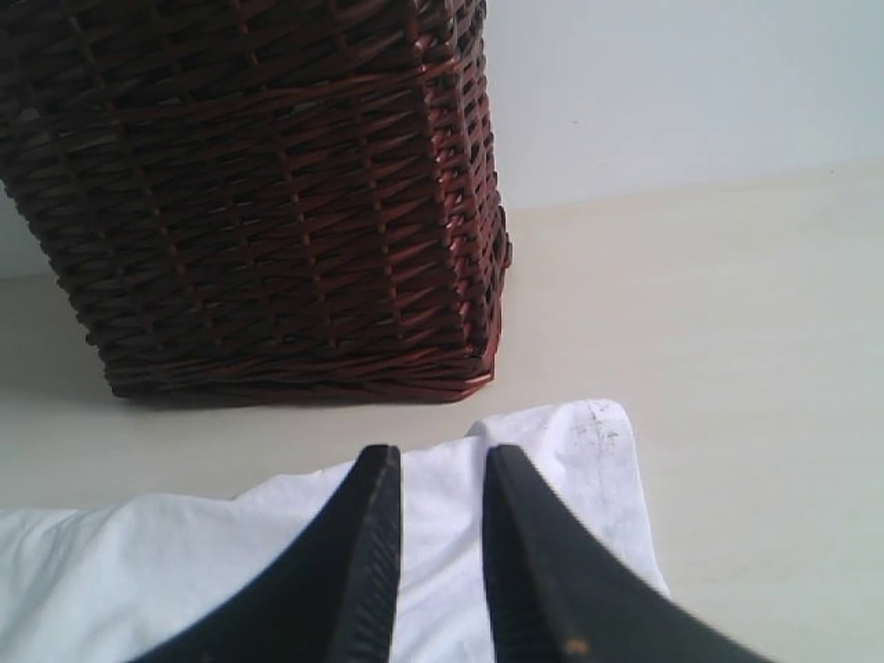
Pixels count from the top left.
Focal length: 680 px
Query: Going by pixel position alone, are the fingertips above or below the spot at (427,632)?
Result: above
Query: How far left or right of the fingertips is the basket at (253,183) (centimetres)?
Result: 9.9 centimetres to the left
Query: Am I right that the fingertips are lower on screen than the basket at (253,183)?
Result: yes
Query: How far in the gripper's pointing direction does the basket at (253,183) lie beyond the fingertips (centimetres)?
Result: 27.0 centimetres
